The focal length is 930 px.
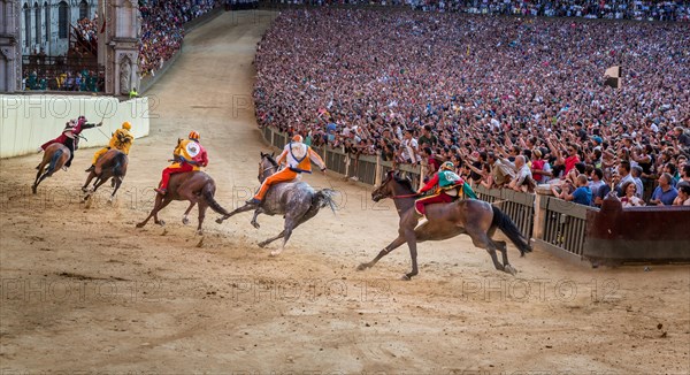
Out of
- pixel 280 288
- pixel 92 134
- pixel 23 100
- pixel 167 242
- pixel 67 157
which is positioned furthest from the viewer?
pixel 92 134

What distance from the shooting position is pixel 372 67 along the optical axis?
50.0 meters

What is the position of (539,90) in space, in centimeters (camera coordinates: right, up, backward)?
(835, 416, -3962)

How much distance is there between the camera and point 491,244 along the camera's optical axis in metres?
13.7

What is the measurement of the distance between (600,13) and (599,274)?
53.0 m

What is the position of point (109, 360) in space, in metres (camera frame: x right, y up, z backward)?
(-2.44, -1.80, -9.59)

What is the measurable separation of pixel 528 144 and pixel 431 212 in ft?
19.4

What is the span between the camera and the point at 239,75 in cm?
5609

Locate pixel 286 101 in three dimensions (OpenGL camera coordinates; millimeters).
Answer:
(-2311, 3410, -36812)

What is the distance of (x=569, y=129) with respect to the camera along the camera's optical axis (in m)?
24.8

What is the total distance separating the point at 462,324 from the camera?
467 inches

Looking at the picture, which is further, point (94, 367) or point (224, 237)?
point (224, 237)

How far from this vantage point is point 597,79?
1757 inches

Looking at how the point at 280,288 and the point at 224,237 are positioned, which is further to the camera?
the point at 224,237

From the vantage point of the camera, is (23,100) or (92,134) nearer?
(23,100)

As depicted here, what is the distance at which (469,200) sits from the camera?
13.8 meters

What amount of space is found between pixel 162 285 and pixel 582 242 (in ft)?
22.6

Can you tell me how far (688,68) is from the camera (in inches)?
1850

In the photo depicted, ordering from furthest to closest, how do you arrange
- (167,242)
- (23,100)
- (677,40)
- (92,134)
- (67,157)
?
1. (677,40)
2. (92,134)
3. (23,100)
4. (67,157)
5. (167,242)

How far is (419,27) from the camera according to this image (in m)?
61.1

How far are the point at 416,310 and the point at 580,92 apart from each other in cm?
2734

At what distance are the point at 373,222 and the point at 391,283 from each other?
5886 millimetres

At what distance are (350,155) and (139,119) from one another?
42.3 ft
